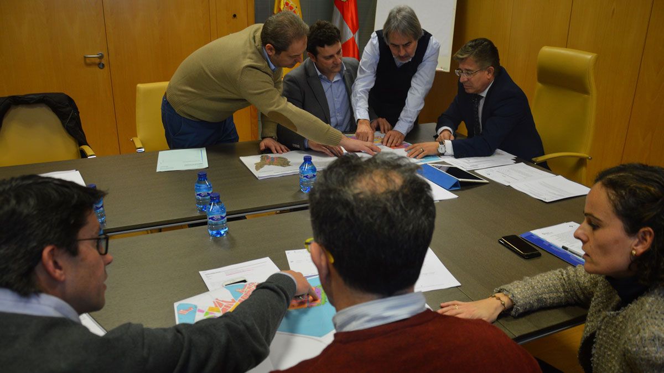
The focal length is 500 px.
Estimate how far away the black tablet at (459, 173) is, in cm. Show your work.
Endpoints: (432, 164), (480, 183)
Actual size ~ 25.8 cm
Size in the image = sqrt((480 - 432)**2 + (183 - 164)**2) = 52 px
Distance from the camera = focal length * actual size / size in the image = 500 * 25.8 / 52 = 248.1 cm
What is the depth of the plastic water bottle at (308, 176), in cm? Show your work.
Endpoints: (307, 155), (307, 193)
Actual size ~ 17.8 cm
Size in the image = 193 - 155 = 38 px
Distance from the camera = focal length * actual size / size in the image = 500 * 17.8 / 38 = 234.2 cm
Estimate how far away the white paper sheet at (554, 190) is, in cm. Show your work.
Endpoints: (510, 185), (589, 188)
Actual size ~ 36.9 cm
Size in the image = sqrt((589 - 510)**2 + (188 - 185)**2) = 79 px
Distance from the camera = focal length * actual size / size in the image = 500 * 36.9 / 79 = 233.5 cm
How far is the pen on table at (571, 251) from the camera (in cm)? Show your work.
Endpoints: (561, 246), (583, 256)
Actual size ~ 8.4 cm
Size in the image = sqrt((583 - 561)**2 + (256 - 246)**2) = 24 px
Distance from the camera = focal length * actual size / size in the image = 500 * 8.4 / 24 = 175.0 cm
